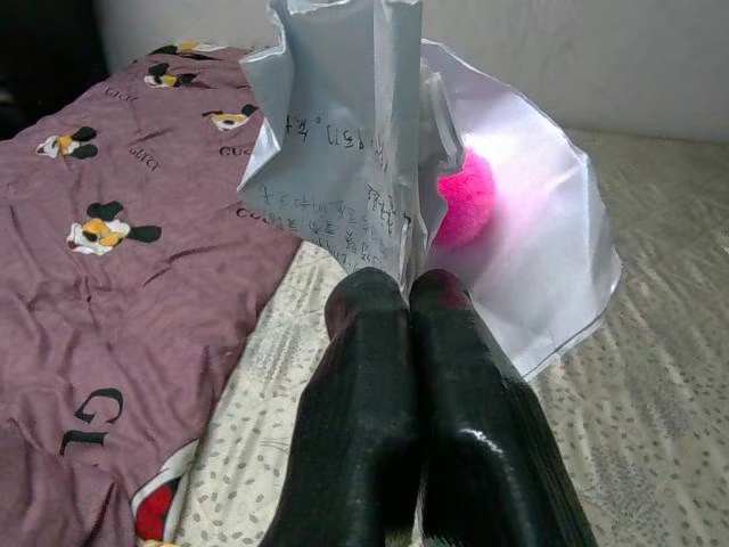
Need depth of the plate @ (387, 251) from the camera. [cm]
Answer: I can't spot any plate.
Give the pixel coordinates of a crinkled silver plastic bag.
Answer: (343, 137)
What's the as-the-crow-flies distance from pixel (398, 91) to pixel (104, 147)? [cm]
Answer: Roughly 95.5 cm.
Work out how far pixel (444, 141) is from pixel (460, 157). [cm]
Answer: roughly 0.6 cm
